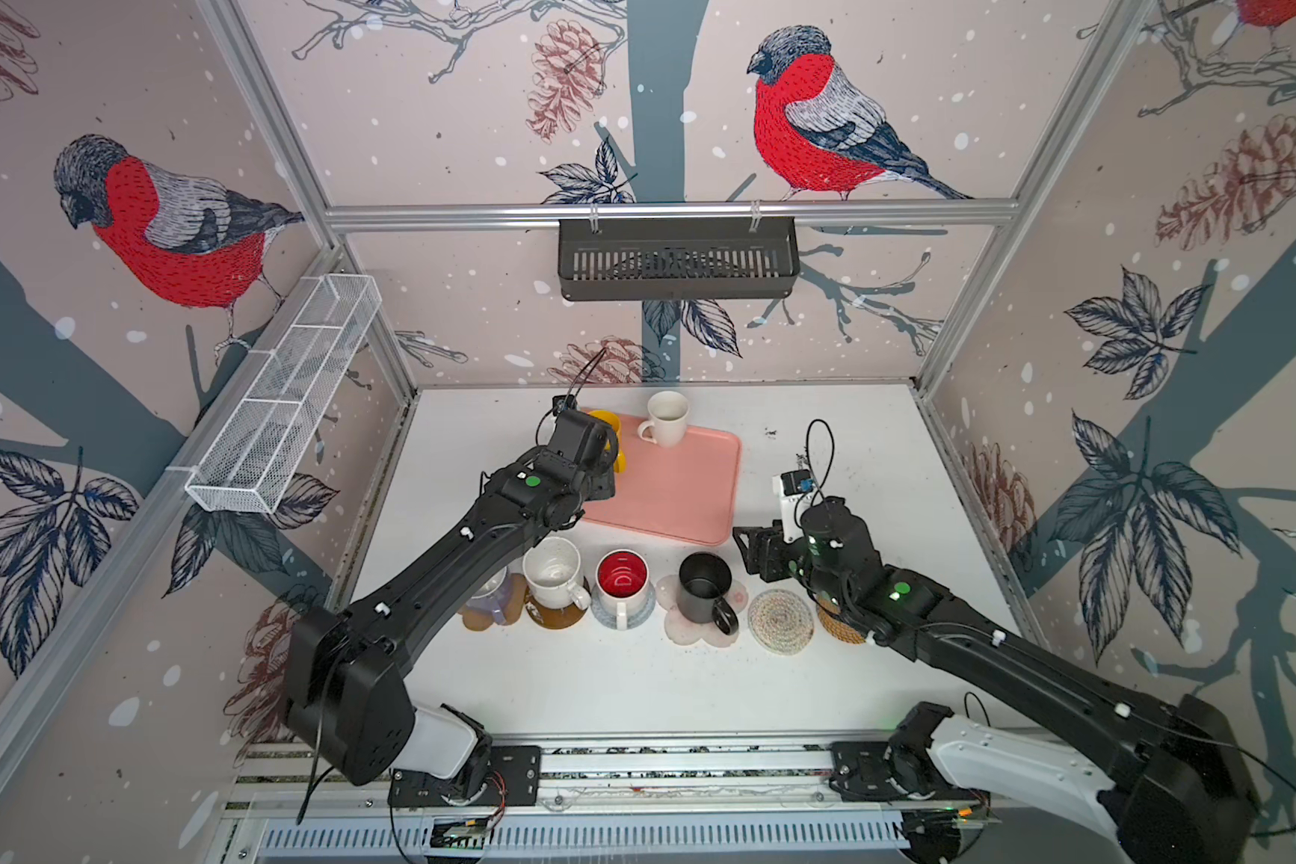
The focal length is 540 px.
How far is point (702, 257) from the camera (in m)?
1.087
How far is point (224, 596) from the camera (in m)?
0.739
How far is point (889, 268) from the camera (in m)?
1.059
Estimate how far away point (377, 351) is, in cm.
116.6
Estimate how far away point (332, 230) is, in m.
0.946
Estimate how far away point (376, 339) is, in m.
1.143
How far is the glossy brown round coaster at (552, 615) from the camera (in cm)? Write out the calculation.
Edge pixels: (525, 609), (580, 621)
Actual size: about 9.2 cm
Size in the image = sqrt((580 - 525)^2 + (621 - 609)^2) = 56 px
Distance from the camera = focal length * actual size / size in the image = 540 * 9.2 / 56 = 88.7 cm
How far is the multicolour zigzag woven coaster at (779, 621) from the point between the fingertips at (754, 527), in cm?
18.7
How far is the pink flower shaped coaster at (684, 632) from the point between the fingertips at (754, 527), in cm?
21.6
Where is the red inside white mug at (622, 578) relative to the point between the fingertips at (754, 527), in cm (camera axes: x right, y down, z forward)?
-20.0, 10.2, 9.7
